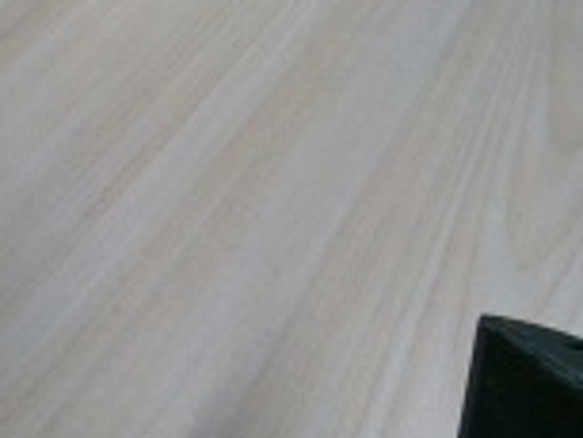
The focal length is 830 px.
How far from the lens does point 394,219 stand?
19.3 centimetres

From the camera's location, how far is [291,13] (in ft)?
0.741

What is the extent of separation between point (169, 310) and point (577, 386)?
3.75 inches

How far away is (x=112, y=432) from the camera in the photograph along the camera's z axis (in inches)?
5.48

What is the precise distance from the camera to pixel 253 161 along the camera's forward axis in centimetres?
19.0

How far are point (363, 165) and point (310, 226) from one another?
2.4 centimetres

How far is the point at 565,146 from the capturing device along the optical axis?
22.7cm

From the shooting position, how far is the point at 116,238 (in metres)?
0.165

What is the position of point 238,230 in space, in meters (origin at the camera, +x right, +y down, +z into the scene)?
(-0.012, 0.002, 0.177)

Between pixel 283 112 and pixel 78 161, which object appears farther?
pixel 283 112

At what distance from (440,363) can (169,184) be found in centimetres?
6.6

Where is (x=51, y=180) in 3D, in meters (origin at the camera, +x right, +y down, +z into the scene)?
(-0.049, -0.008, 0.168)

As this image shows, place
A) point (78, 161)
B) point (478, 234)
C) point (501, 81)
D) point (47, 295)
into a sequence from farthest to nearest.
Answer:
point (501, 81), point (478, 234), point (78, 161), point (47, 295)

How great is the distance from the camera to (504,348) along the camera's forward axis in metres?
0.084

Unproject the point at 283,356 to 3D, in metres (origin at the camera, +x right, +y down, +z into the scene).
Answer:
(-0.002, 0.026, 0.162)

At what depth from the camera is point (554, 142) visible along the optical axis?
0.227 meters

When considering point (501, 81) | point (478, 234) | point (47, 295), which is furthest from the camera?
point (501, 81)

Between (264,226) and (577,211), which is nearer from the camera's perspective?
(264,226)

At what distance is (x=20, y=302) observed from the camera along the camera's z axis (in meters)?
0.148

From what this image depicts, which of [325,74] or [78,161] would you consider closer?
[78,161]

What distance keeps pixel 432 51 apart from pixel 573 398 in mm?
169

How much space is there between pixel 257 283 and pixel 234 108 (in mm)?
48

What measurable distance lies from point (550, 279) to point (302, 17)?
89 mm
